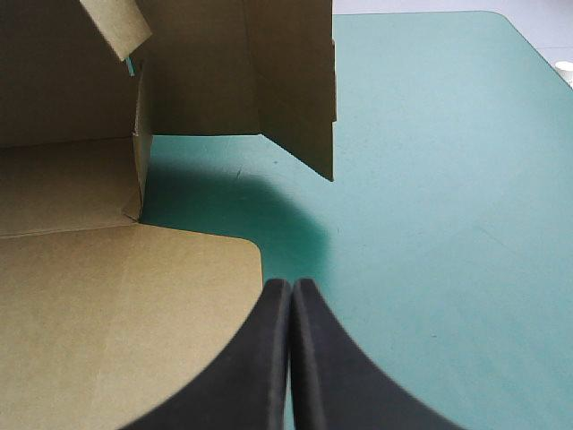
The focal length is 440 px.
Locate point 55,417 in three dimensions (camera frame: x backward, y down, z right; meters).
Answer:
(-0.246, 0.124, -0.127)

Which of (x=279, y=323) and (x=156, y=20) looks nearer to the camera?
(x=279, y=323)

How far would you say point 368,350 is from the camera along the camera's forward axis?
10.85 inches

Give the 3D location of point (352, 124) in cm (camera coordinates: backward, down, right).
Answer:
(-46.7, -7.4, 7.1)

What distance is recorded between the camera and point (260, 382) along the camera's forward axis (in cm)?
7.2

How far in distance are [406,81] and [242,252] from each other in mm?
320

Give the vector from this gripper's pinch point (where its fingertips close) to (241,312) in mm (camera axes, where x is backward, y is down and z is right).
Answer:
(-172, 46, -31)

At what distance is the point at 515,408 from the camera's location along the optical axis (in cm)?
24.9

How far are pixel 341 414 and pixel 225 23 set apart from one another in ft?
1.06

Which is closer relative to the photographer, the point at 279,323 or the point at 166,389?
the point at 279,323

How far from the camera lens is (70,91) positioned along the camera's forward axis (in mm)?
370

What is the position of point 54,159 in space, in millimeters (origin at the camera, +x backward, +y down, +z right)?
(-401, -32, -208)

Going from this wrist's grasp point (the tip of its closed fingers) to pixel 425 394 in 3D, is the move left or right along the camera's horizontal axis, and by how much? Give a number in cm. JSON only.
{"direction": "right", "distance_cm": 7.9}

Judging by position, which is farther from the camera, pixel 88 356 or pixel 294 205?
pixel 294 205

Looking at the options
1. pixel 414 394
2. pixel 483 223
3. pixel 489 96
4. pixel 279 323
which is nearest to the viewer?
pixel 279 323

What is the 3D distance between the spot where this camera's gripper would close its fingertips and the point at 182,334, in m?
0.18

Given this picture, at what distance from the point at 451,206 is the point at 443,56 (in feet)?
0.95

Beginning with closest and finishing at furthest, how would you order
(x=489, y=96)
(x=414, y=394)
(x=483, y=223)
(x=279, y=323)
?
(x=279, y=323)
(x=414, y=394)
(x=483, y=223)
(x=489, y=96)

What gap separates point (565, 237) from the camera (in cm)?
34.3

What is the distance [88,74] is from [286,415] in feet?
0.96

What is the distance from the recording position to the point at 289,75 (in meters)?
0.33

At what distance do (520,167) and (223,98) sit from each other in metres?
0.28

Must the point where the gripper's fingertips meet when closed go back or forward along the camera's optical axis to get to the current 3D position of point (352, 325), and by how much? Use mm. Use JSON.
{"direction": "forward", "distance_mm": 166}

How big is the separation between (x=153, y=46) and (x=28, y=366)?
0.24m

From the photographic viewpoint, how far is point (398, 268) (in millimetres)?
323

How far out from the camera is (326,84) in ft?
0.99

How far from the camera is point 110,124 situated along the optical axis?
399 mm
